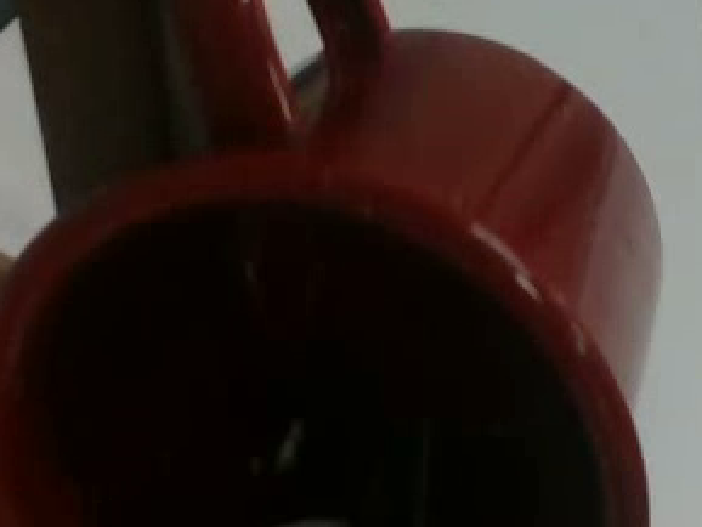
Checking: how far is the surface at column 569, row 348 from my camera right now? 18.4 centimeters
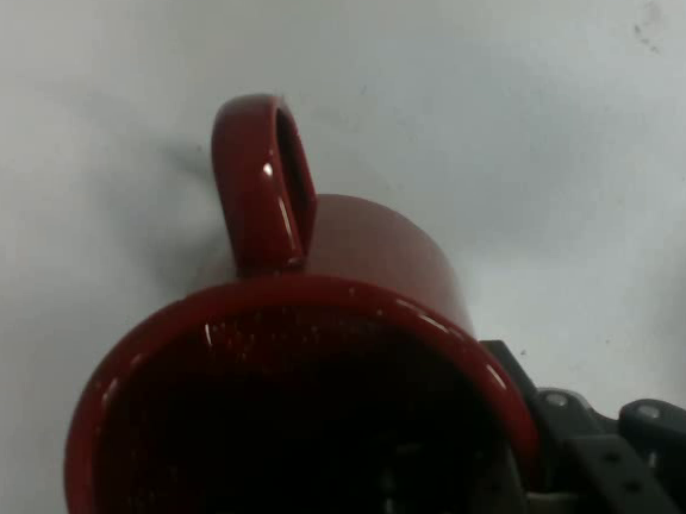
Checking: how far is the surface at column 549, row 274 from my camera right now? 23.6 centimeters
